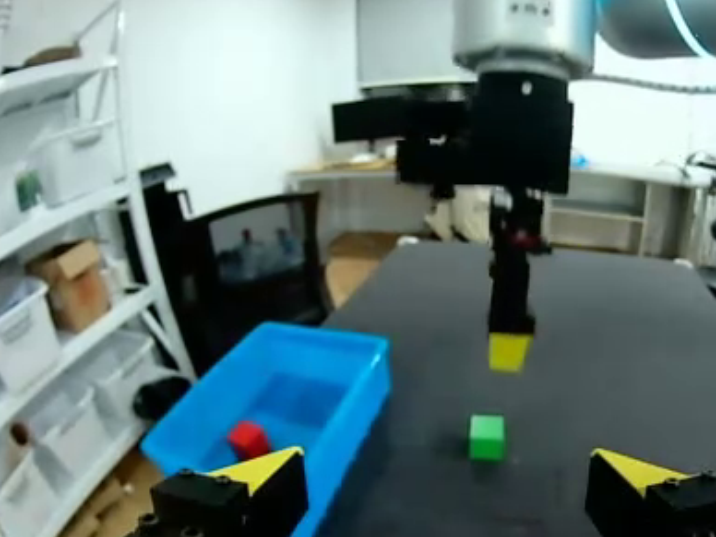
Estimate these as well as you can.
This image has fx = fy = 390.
(1) Can you see whether point [357, 157] or point [578, 467] is farther from the camera?
Solution: Point [357, 157].
(2) Depth order question: does point [510, 168] come after point [537, 262] going away from the camera?
Solution: No.
(3) Report the depth value at point [342, 120]. (in millimetres) No need to be exact. Don't use digits.
Solution: Three thousand one hundred two millimetres.
(4) Is it more than 100 millimetres from the camera to point [668, 414]?
Solution: Yes.
(5) At what distance from the camera does point [259, 261] appear (millimetres)? No need to be exact. Don't use digits.
Solution: One thousand two hundred thirty-three millimetres.
(6) Find the real distance, not the image one, between point [578, 467] and point [510, 168]. (in millimetres) No need to be exact. Don't use digits.
Solution: Two hundred seventy-five millimetres.
